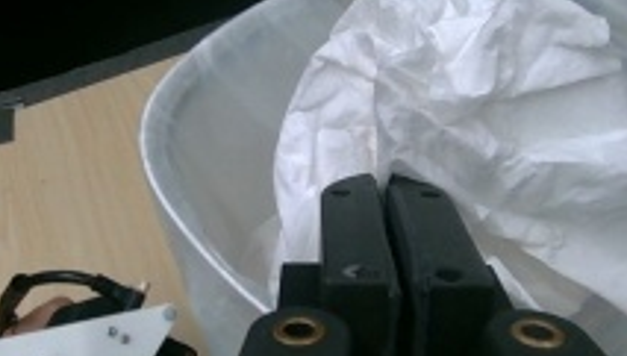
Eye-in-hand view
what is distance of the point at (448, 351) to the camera about 8 cm
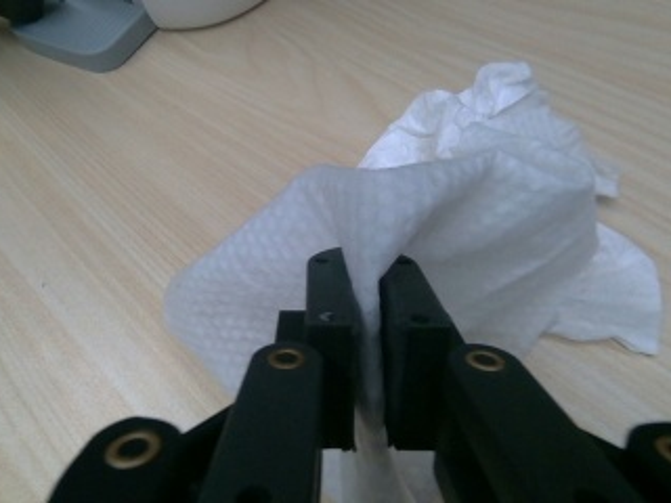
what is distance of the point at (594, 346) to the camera about 14 cm
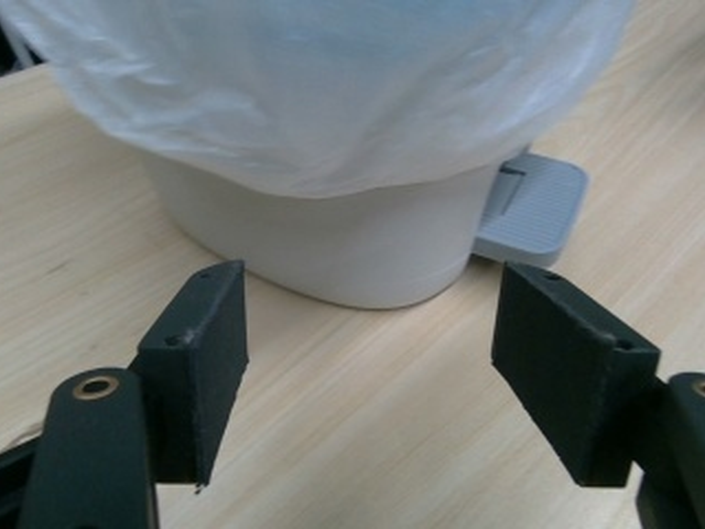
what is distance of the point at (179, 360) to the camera about 7 cm
